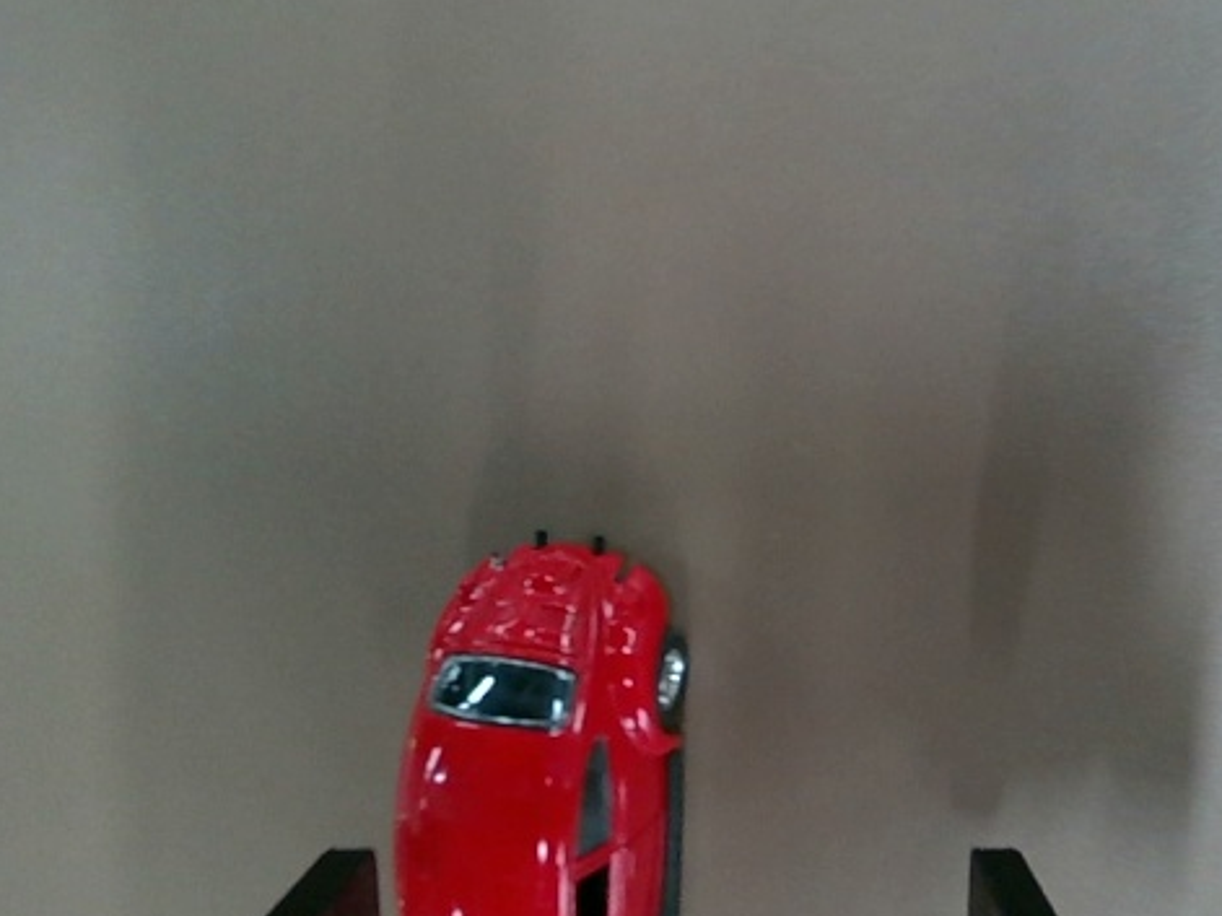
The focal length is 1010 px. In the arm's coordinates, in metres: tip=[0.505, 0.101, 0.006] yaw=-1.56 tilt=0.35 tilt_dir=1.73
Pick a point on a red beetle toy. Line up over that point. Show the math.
Red beetle toy: pixel (540, 829)
Spot straight below the gripper: (676, 868)
Error right in the image ≈ -0.011 m
Error up in the image ≈ 0.015 m
Image right, in the arm's axes = (cos(yaw), sin(yaw)) = (cos(-1.56), sin(-1.56)) = (0.011, -1.000)
Image up, in the arm's axes = (-sin(yaw), cos(yaw)) = (1.000, 0.011)
Move = error right · image right + error up · image up = -0.011 · (0.011, -1.000) + 0.015 · (1.000, 0.011) = (0.015, 0.011) m
Goal = tip + move = (0.505, 0.101) + (0.015, 0.011) = (0.520, 0.112) m
Length of the move = √(0.015² + 0.011²) = 0.019 m
Already lined up (within 0.02 m)? 0.019 < 0.02, so yes
